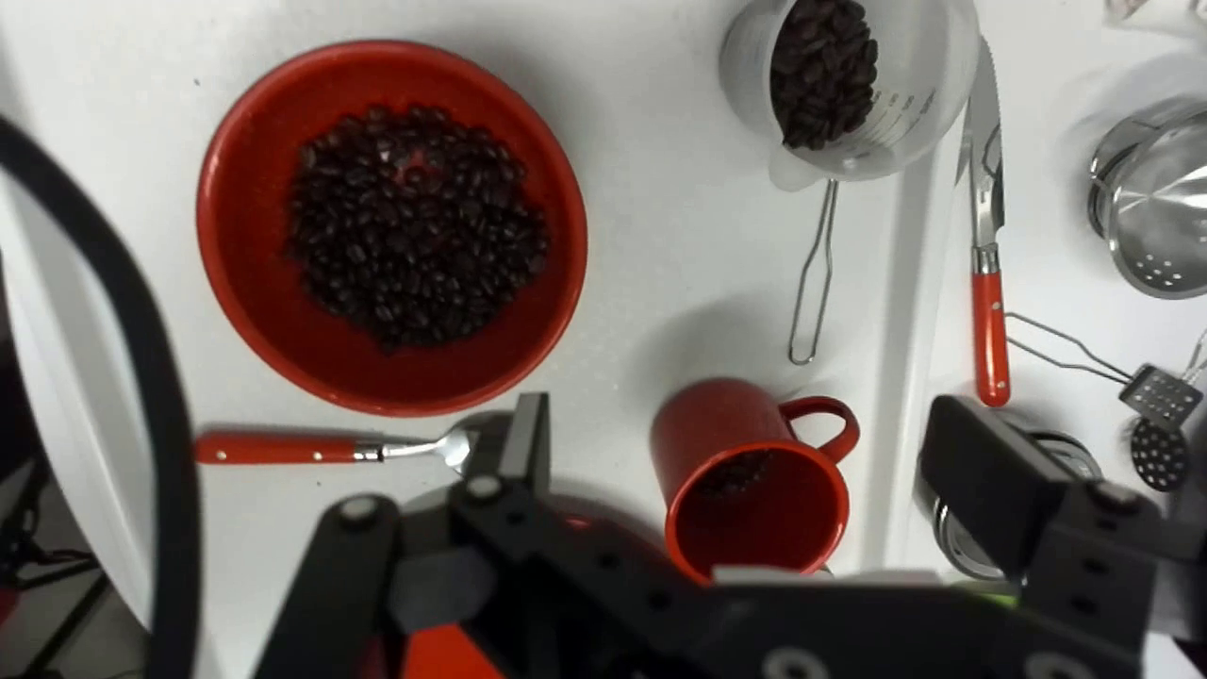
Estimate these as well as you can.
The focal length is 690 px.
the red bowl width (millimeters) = 164
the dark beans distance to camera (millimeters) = 346
